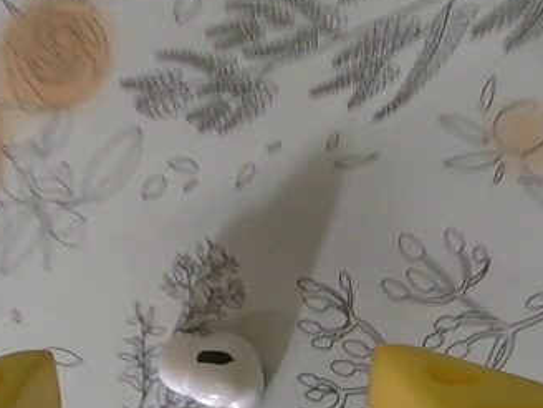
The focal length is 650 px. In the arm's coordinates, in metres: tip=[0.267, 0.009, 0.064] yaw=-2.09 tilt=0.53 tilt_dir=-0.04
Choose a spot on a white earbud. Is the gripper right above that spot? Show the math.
White earbud: pixel (214, 370)
Where the gripper would land: (272, 300)
Gap right in the image ≈ -0.010 m
Gap up in the image ≈ -0.011 m
Image right, in the arm's axes = (cos(yaw), sin(yaw)) = (cos(-2.09), sin(-2.09)) = (-0.496, -0.868)
Image up, in the arm's axes = (-sin(yaw), cos(yaw)) = (0.868, -0.496)
Move = gap right * image right + gap up * image up = -0.010 * (-0.496, -0.868) + (-0.011) * (0.868, -0.496) = (-0.005, 0.014) m
Goal = tip + move = (0.267, 0.009) + (-0.005, 0.014) = (0.262, 0.023) m
Distance to move = sqrt((-0.005)^2 + 0.014^2) = 0.015 m
Lined up (within 0.02 m)? 0.015 < 0.02, so yes
